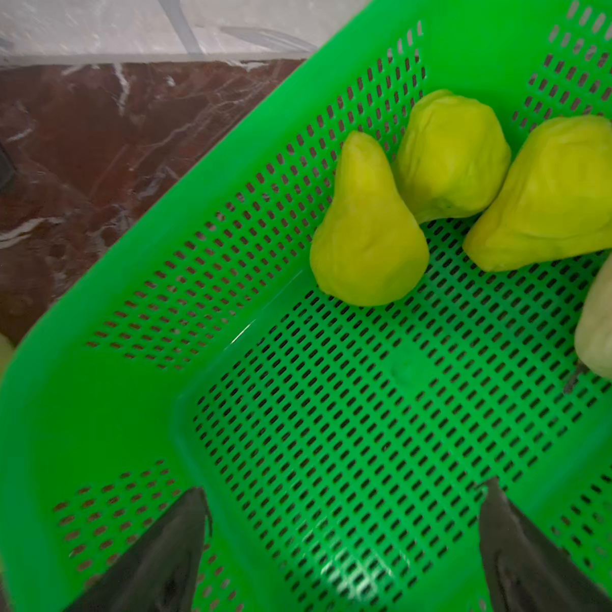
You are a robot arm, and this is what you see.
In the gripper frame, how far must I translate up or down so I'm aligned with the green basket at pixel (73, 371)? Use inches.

0.9 in down

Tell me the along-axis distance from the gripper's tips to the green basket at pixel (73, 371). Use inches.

3.4 in

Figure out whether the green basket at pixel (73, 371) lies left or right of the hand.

left

